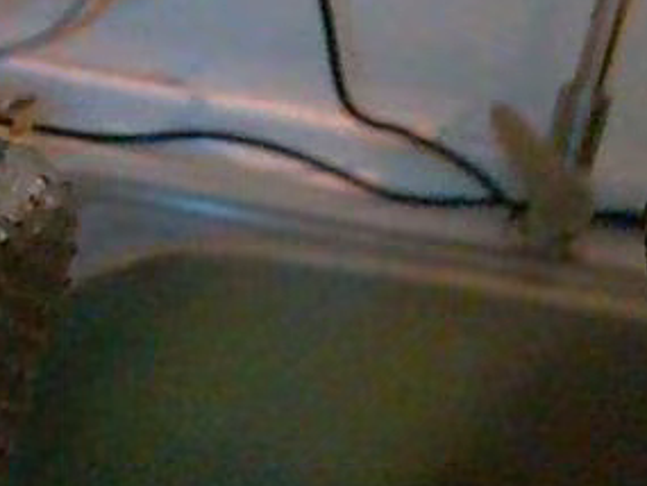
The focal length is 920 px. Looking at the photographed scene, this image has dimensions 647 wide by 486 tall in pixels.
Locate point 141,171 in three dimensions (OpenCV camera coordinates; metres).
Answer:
(-0.099, -0.038, 0.491)

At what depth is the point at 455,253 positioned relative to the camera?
482 mm

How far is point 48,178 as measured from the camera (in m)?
0.09

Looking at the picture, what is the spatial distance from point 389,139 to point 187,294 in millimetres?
159

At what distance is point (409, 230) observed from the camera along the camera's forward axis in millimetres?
492

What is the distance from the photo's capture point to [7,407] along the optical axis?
0.261ft

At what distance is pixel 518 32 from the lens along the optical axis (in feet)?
1.63

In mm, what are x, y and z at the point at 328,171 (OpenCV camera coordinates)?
(3, -40, 525)

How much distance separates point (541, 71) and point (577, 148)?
2.19 inches

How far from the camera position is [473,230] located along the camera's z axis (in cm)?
50.6

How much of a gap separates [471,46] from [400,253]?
0.13 meters

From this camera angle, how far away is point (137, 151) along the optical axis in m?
0.51

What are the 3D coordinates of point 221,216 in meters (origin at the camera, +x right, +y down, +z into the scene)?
(-0.052, -0.013, 0.464)

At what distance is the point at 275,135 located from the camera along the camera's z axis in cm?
52.4

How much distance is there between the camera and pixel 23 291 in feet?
0.27
